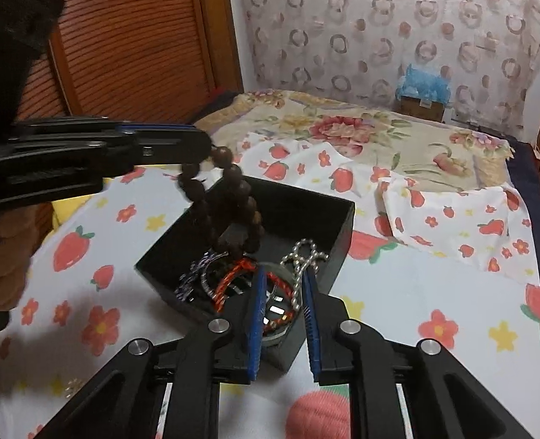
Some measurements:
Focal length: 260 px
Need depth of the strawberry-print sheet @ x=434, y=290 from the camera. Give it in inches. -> 7.3 inches
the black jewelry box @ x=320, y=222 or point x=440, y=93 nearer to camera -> The black jewelry box @ x=320, y=222
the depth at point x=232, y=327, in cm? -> 7.9 centimeters
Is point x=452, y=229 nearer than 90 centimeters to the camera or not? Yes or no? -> Yes
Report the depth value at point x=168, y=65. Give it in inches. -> 36.2 inches
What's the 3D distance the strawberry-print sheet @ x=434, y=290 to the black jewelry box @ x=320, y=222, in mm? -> 118 millimeters
